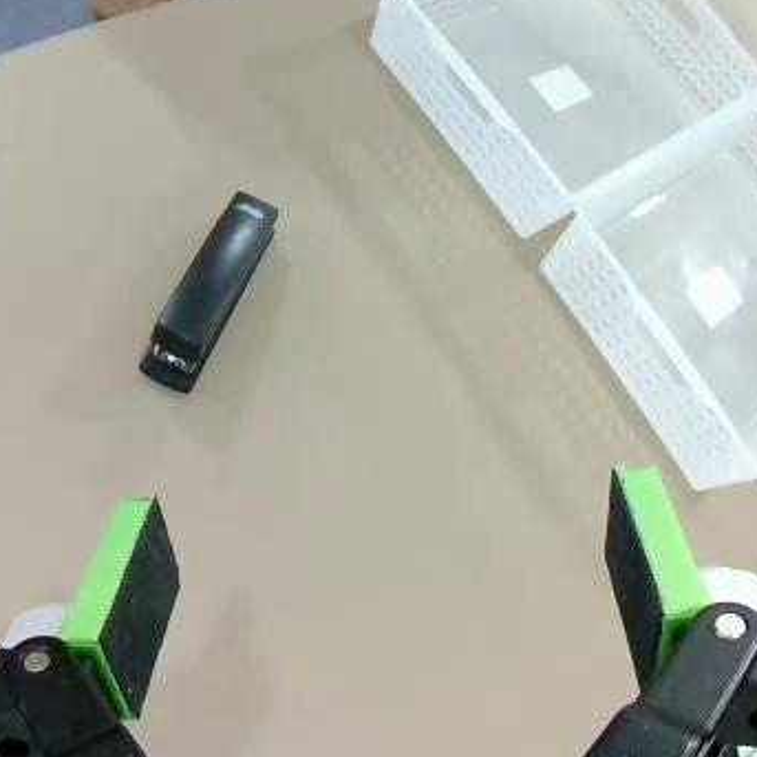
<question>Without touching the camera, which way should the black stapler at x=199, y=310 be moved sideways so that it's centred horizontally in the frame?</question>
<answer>Right</answer>
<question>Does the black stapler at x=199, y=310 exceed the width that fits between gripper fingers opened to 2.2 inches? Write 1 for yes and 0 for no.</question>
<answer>0</answer>
